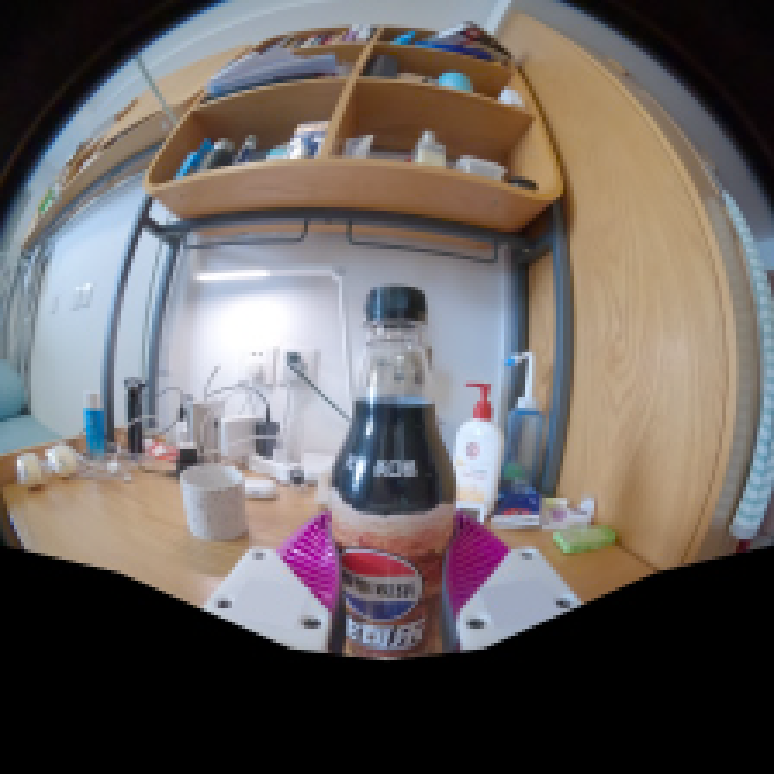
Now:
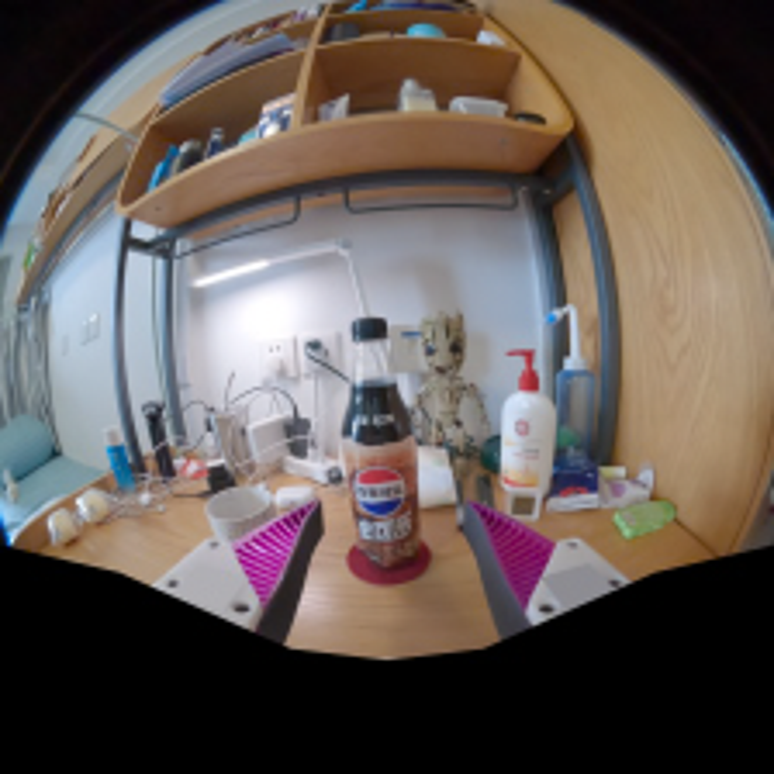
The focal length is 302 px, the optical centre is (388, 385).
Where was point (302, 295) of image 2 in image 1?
[291, 309]
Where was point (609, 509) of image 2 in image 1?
[550, 529]
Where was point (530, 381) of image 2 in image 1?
[484, 411]
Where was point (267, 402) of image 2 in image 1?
[241, 402]
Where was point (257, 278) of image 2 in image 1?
[253, 285]
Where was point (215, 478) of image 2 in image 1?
[183, 461]
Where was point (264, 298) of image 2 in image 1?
[255, 306]
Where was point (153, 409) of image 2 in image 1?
[136, 384]
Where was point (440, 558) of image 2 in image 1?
hidden
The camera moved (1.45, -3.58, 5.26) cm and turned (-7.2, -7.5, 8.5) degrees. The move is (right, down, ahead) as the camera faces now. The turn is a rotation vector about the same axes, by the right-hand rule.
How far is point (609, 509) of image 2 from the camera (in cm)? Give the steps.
In image 1: (550, 529)
Lens distortion: too large to triangulate
Estimated depth: about 28.3 cm
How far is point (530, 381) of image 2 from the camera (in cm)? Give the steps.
In image 1: (484, 411)
Lens distortion: too large to triangulate
Estimated depth: about 35.7 cm
